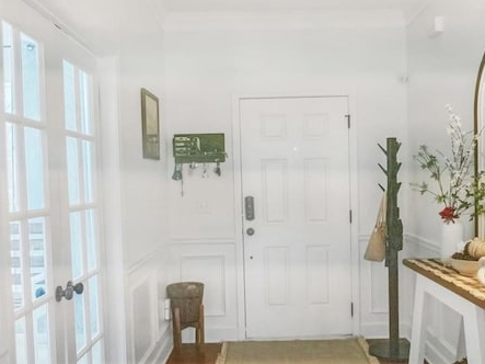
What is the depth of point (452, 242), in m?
2.422
